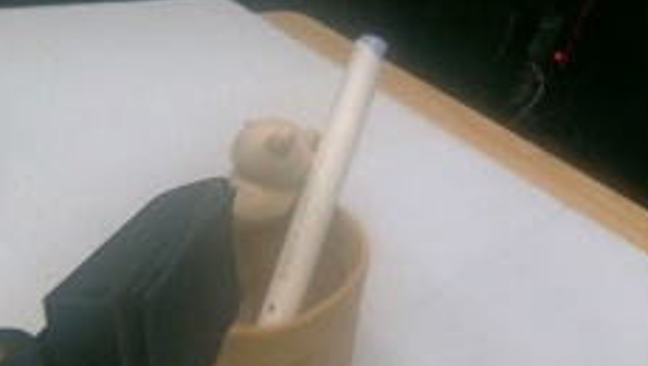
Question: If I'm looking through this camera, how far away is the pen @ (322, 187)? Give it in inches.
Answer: around 8.0 in

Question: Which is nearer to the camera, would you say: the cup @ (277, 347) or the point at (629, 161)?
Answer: the cup @ (277, 347)

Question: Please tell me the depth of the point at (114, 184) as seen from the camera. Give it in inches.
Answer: around 13.2 in

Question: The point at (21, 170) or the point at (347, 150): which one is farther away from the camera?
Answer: the point at (21, 170)

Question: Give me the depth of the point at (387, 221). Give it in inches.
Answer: around 13.8 in

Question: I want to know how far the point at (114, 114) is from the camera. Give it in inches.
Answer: around 15.6 in

